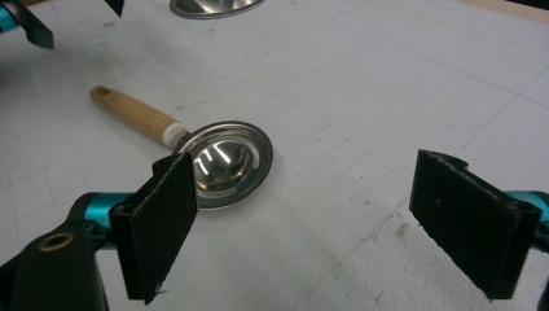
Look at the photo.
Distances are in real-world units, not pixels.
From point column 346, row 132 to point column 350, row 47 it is 124 mm.
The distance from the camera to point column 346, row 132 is 211 mm.
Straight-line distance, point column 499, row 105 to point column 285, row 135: 166 mm.
